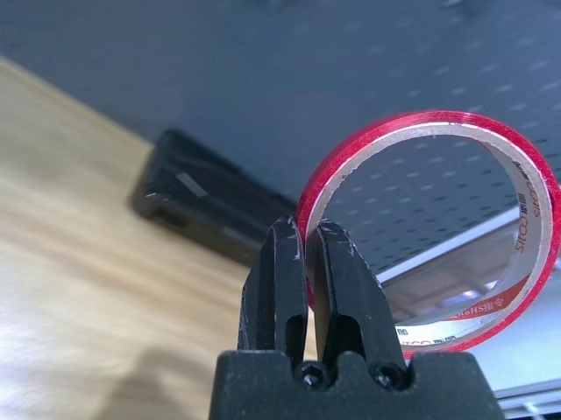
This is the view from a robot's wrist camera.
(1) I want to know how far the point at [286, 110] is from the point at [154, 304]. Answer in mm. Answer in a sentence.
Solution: The segment joining the point at [286, 110] and the point at [154, 304] has a length of 180 mm.
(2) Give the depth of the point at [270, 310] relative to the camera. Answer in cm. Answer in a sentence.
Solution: From the viewpoint of this photo, the point at [270, 310] is 8.3 cm away.
